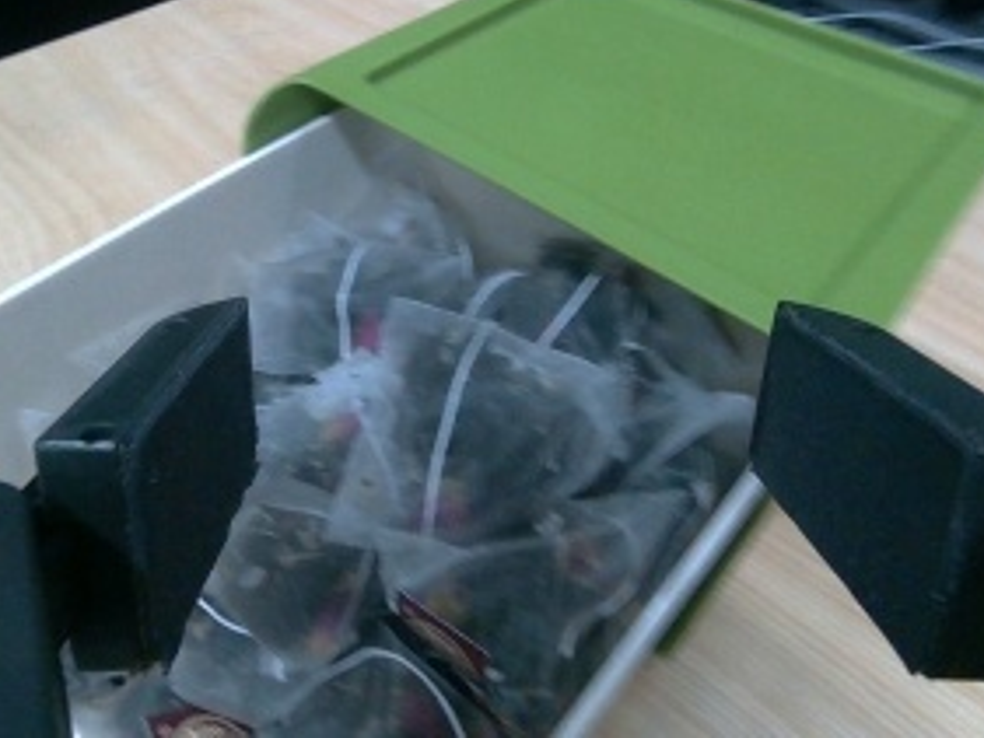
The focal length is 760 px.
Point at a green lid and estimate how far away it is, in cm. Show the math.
Location: (754, 148)
Edge pixels: (390, 33), (944, 230)
Span in the image = sqrt((944 - 390)**2 + (230 - 33)**2) = 588 px
Real span ~ 13.7 cm
Distance from the camera = focal length * real span / span in the image = 760 * 13.7 / 588 = 17.7 cm
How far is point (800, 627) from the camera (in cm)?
22.3
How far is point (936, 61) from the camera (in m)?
1.639
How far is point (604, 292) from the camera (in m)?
0.159
